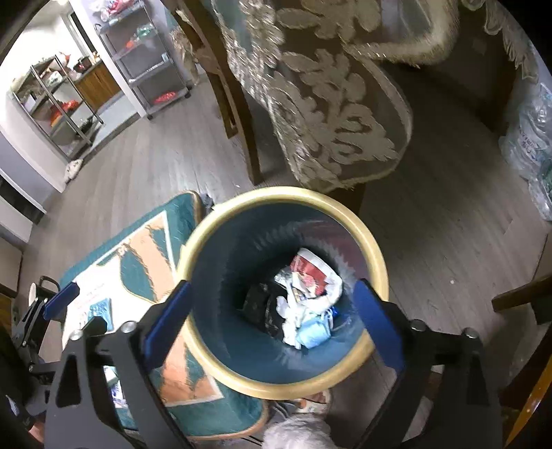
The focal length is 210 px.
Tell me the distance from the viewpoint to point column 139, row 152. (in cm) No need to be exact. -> 97 cm
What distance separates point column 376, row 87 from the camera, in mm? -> 108 mm
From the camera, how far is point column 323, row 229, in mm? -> 304 mm
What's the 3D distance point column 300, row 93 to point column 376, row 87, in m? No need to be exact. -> 0.06 m
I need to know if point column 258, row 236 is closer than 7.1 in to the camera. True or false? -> false
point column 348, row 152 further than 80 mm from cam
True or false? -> true
